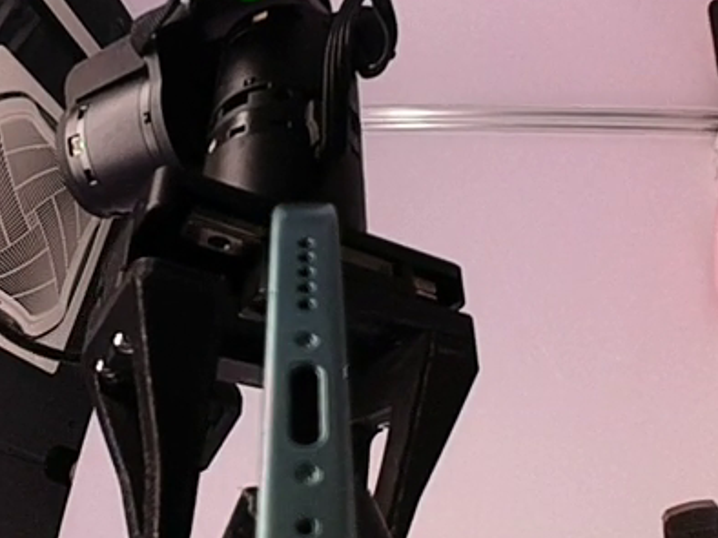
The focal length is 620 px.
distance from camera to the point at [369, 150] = 103.8cm
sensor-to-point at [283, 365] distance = 9.0cm
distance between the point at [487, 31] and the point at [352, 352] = 74.8cm
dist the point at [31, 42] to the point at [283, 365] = 248.9cm
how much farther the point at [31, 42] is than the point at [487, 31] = 124.0cm
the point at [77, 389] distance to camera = 297.0cm
